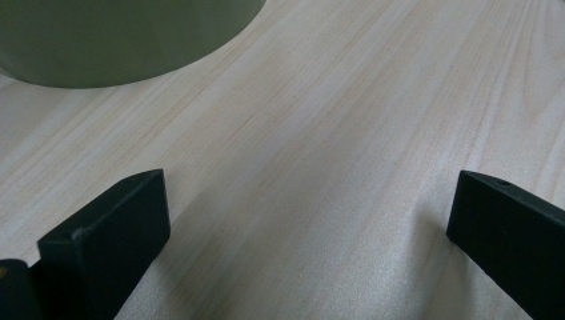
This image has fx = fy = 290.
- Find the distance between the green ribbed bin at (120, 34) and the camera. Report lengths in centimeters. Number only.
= 10.6
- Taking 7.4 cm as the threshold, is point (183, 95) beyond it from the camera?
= Yes.
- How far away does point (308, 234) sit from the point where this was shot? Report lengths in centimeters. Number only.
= 9.9
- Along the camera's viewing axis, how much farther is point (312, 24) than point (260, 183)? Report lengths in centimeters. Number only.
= 3.8
